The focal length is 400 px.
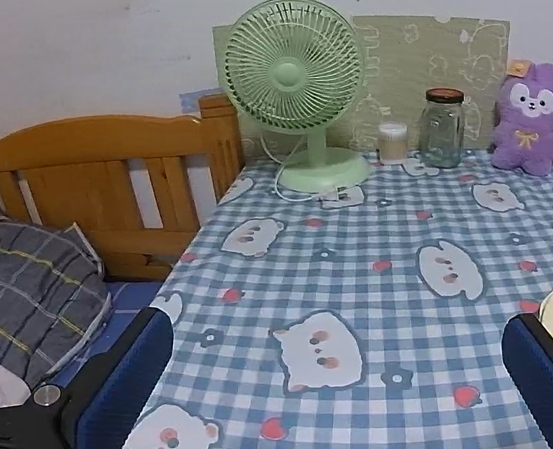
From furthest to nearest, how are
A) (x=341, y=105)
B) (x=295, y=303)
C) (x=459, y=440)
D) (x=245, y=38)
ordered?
1. (x=341, y=105)
2. (x=245, y=38)
3. (x=295, y=303)
4. (x=459, y=440)

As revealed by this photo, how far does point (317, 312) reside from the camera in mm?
419

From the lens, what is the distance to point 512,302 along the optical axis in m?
0.37

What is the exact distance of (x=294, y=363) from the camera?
36.2 cm

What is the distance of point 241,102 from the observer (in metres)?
0.60

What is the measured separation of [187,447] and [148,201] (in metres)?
0.75

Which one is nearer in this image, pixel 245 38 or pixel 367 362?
pixel 367 362

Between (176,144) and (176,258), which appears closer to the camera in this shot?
(176,144)

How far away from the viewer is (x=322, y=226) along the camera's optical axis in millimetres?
571

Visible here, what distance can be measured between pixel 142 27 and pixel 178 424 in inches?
30.29

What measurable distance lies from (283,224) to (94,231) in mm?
681

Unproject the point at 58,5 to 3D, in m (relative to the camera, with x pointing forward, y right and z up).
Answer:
(0.759, -0.549, 0.505)

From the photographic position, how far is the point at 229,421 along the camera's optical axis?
1.026ft

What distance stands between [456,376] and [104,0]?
941 millimetres

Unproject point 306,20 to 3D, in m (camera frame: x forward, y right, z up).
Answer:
(0.498, 0.034, 0.279)

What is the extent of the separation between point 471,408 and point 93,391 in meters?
0.31

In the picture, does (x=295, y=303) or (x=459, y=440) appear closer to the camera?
(x=459, y=440)

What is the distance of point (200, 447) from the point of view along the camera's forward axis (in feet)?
0.95

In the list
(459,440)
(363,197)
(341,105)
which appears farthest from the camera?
(363,197)

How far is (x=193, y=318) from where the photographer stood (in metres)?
0.43

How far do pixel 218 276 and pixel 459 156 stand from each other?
1.636 ft

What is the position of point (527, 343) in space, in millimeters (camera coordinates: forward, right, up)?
(82, 61, -31)

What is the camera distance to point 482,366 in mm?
315
